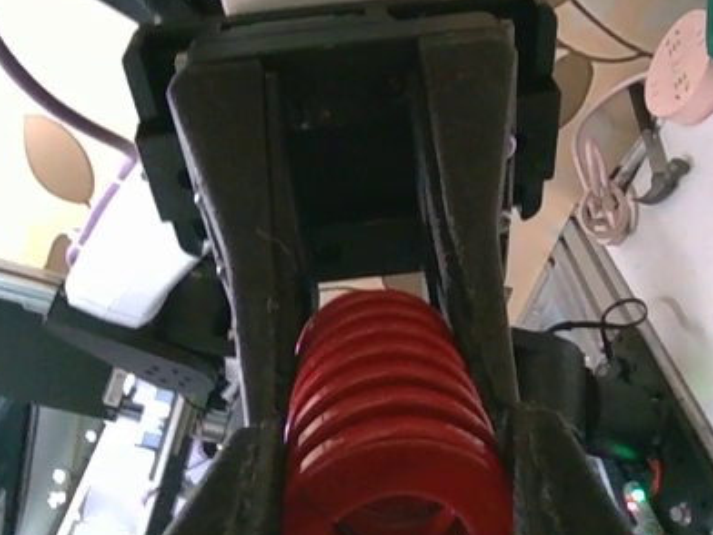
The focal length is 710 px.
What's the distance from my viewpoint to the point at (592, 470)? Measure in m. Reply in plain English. Around 0.075 m.
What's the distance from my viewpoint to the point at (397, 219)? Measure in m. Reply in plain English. Around 0.176 m.
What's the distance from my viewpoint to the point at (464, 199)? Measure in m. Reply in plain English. Around 0.129 m.
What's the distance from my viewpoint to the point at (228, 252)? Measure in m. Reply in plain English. Around 0.127 m.
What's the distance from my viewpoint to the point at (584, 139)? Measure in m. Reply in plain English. Around 0.756 m.
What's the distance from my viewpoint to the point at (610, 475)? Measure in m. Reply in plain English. Around 0.577 m.
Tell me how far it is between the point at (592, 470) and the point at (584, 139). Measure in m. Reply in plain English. That's roughly 0.735 m.
